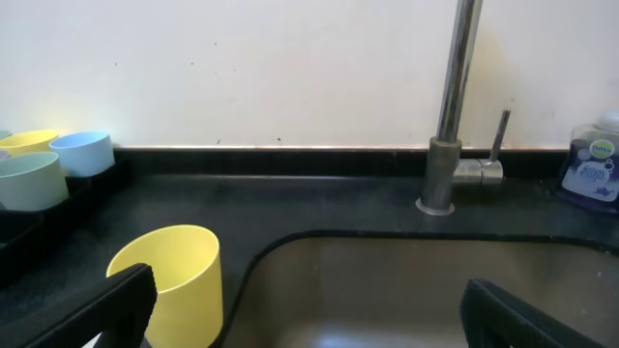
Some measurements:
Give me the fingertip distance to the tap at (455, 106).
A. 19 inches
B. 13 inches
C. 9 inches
B
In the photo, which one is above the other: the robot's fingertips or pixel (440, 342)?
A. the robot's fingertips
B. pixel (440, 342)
A
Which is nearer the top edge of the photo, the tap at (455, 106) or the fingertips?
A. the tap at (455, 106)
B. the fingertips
A
